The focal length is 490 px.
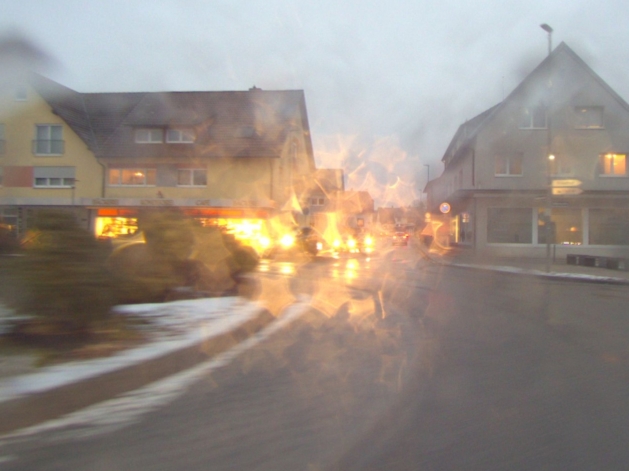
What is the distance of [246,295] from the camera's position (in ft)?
26.8

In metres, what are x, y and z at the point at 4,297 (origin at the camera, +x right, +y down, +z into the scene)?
(-2.70, 0.53, 4.64)

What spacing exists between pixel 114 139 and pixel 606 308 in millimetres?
33513

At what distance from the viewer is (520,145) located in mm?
28781

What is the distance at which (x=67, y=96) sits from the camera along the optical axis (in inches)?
1536

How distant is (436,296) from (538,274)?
711 cm

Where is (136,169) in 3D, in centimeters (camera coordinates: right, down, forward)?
(-1192, -433, 3453)

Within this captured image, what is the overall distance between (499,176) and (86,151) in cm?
2740

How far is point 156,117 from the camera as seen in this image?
34795mm

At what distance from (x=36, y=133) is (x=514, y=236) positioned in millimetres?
32884

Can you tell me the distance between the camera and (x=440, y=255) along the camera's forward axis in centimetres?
2719

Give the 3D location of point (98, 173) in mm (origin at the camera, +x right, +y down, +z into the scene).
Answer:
(-14486, -4052, 34804)

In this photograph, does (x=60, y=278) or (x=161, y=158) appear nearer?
(x=60, y=278)

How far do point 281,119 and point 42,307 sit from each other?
3144 centimetres

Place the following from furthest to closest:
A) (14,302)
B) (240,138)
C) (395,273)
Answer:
1. (240,138)
2. (395,273)
3. (14,302)

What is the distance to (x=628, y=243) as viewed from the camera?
90.7 ft

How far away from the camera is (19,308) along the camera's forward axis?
461 cm

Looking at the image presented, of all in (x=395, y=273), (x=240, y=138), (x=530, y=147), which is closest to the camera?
(x=395, y=273)

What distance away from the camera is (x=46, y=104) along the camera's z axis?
117ft

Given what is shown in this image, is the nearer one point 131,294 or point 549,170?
point 131,294

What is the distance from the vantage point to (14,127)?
36.0 m

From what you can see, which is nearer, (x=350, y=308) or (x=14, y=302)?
(x=14, y=302)

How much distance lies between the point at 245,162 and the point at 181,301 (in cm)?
2639
